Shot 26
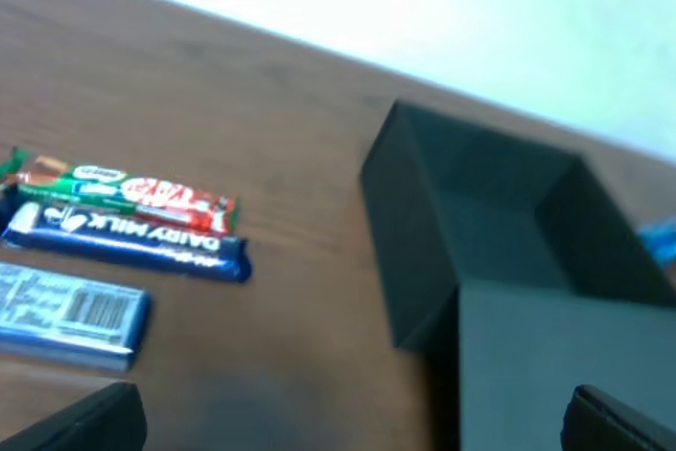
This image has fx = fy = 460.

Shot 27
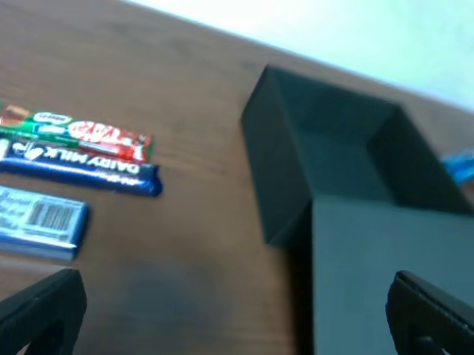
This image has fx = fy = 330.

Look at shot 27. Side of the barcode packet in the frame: left.
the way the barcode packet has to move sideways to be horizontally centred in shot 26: right.
